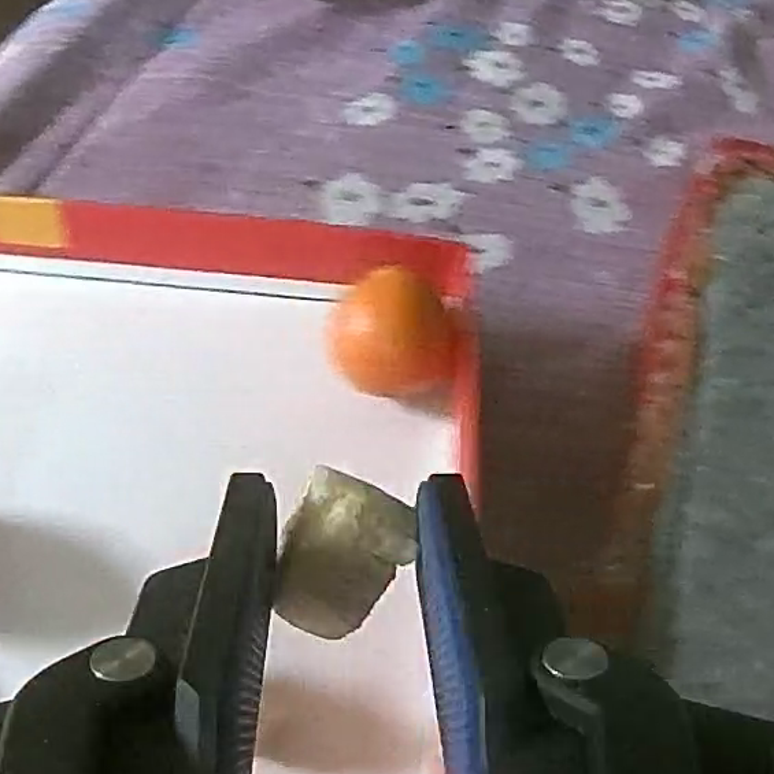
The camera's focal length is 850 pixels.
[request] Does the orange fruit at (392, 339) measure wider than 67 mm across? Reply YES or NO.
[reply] NO
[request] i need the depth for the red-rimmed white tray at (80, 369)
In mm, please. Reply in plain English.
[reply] The camera's distance to the red-rimmed white tray at (80, 369) comes out to 236 mm.
